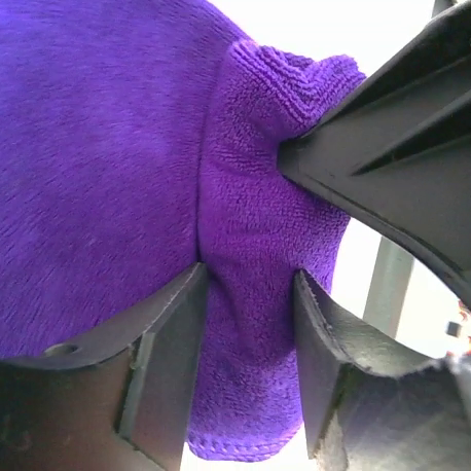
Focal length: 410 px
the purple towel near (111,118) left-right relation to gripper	left
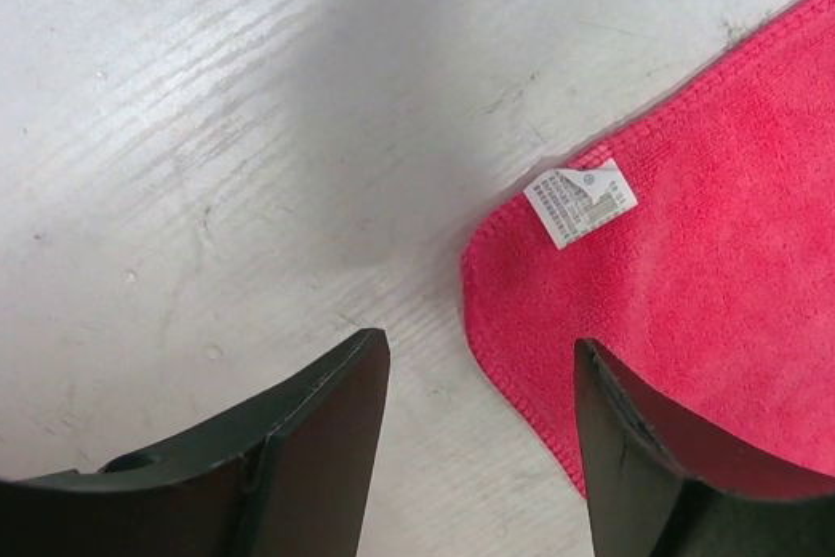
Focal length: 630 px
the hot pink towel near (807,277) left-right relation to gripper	right
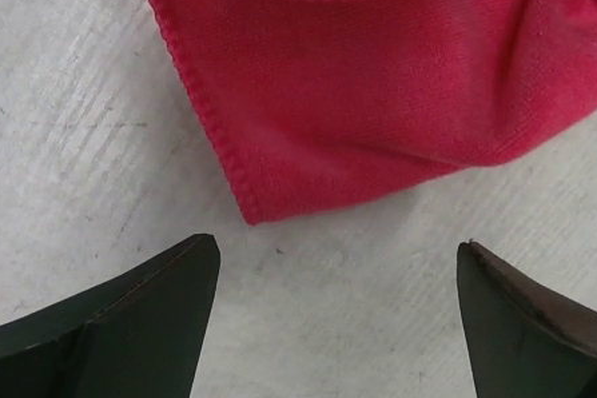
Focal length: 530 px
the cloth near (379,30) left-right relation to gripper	right
